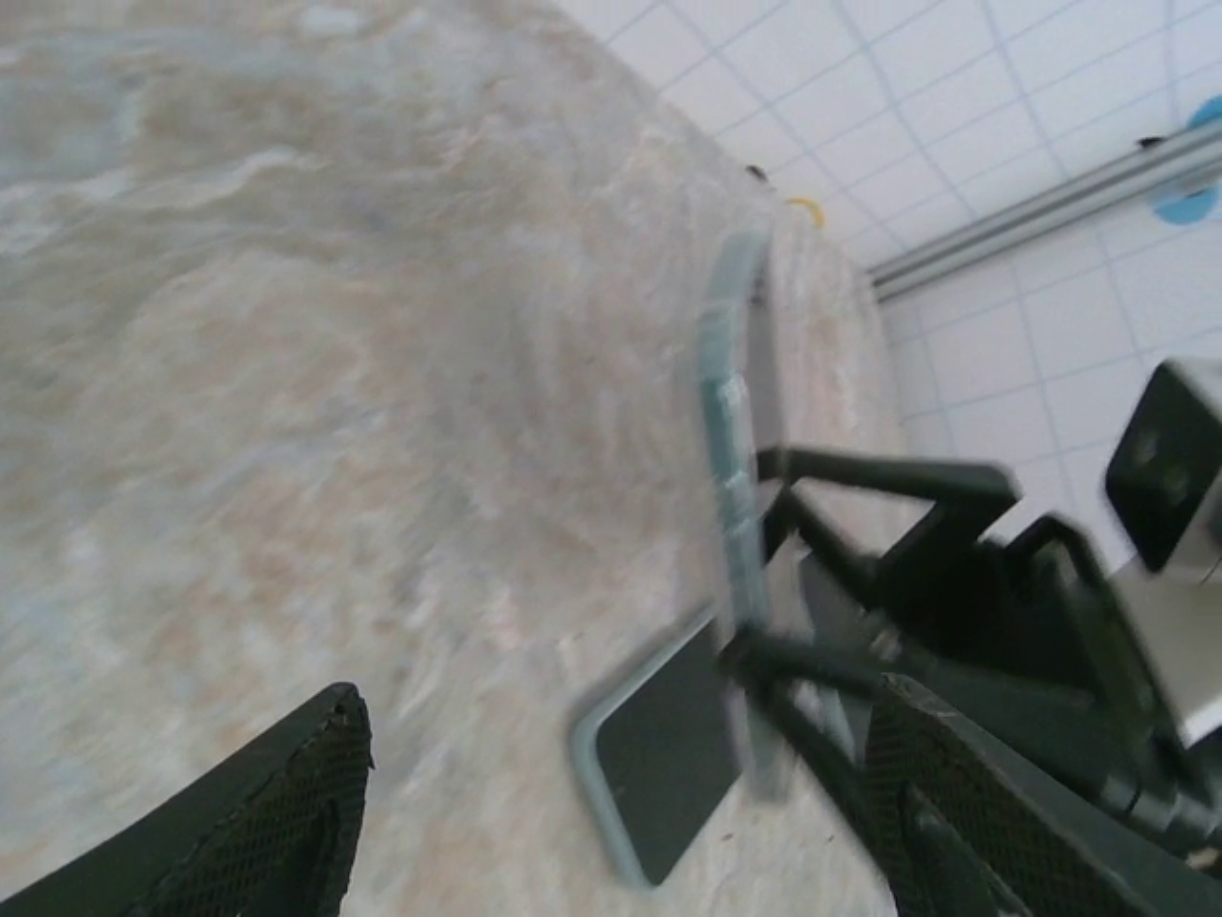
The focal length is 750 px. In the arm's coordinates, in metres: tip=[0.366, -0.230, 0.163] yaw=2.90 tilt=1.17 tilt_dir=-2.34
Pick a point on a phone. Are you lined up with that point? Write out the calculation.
Phone: at (655, 765)
Spot straight below the gripper: (151, 764)
Offset right in the picture ≈ 0.190 m
Offset up in the picture ≈ 0.008 m
Picture right, in the arm's axes = (cos(yaw), sin(yaw)) = (cos(2.90), sin(2.90)) = (-0.971, 0.239)
Picture up, in the arm's axes = (-sin(yaw), cos(yaw)) = (-0.239, -0.971)
Move = offset right × picture right + offset up × picture up = 0.190 × (-0.971, 0.239) + 0.008 × (-0.239, -0.971) = (-0.186, 0.038) m
Target = tip + move = (0.366, -0.230) + (-0.186, 0.038) = (0.180, -0.192) m
Distance to move = √((-0.186)² + 0.038²) = 0.190 m
Lined up (within 0.02 m)? 0.190 ≥ 0.02, so no
